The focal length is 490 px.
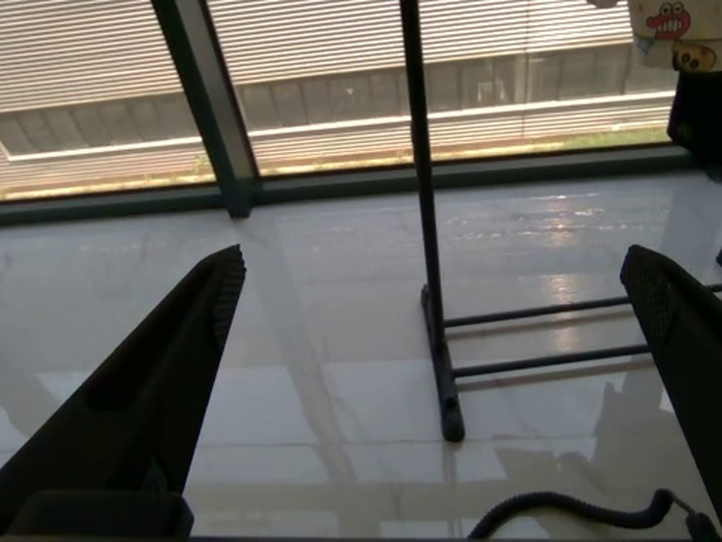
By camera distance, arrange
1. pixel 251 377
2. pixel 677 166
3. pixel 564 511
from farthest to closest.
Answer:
pixel 677 166 > pixel 251 377 > pixel 564 511

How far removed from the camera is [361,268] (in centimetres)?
86.3

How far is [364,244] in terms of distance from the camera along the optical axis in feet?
2.987

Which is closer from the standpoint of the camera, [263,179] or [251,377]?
[251,377]

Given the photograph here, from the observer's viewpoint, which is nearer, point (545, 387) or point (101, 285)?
point (545, 387)

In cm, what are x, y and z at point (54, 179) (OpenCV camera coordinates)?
(-79.1, -23.6, 131.1)

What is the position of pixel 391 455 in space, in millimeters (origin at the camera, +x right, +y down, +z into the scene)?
(38, 223, 590)

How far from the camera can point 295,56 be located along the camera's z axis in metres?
1.139

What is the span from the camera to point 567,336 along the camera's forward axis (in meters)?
0.706

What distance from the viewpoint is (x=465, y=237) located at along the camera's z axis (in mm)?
903

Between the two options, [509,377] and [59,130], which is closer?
[509,377]

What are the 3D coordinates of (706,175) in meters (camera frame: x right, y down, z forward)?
(0.704, -0.195, 0.955)

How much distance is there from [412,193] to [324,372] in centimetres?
51.8

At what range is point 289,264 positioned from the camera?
899mm

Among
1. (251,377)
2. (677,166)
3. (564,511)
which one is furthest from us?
(677,166)

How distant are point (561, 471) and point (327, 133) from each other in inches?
37.03

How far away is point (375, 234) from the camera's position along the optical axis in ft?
3.082

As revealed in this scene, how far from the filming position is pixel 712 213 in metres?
0.861

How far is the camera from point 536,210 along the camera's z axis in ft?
3.051

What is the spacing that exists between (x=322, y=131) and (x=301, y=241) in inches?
15.40

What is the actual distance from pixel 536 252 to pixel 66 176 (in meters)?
1.186

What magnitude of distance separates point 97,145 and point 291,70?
53.6 centimetres

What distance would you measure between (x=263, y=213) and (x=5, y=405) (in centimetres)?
57.2
